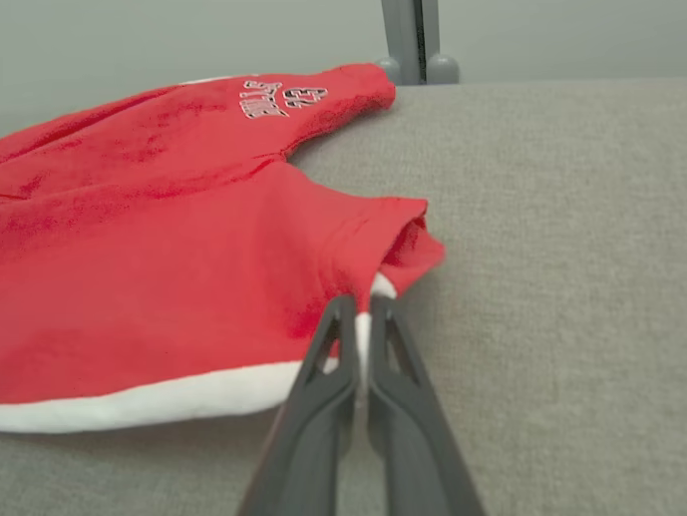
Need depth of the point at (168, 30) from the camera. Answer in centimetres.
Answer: About 67.9cm
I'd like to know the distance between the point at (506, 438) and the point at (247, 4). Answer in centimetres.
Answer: About 61.9cm
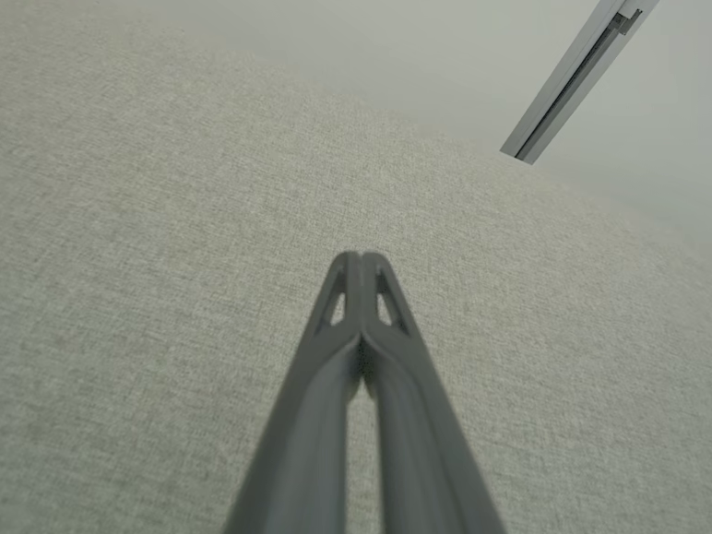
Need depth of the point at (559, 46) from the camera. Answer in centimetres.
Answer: About 60.8cm
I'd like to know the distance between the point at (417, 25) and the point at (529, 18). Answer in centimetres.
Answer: About 15.5cm
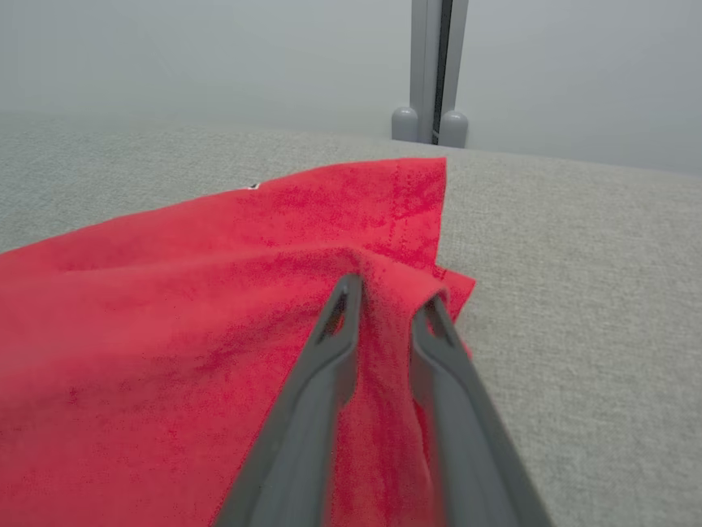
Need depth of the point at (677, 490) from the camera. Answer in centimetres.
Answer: About 13.0cm
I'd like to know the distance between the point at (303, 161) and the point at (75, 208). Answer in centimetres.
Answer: About 15.1cm
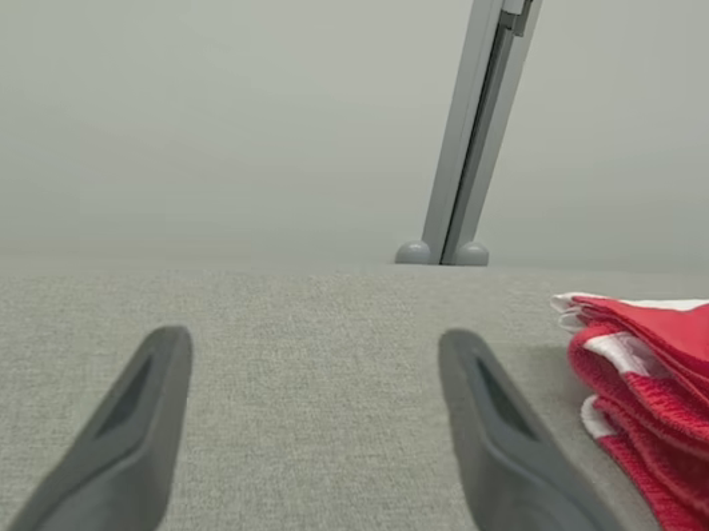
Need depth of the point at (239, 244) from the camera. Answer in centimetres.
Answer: About 72.3cm
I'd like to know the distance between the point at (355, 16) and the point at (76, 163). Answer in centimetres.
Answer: About 30.9cm
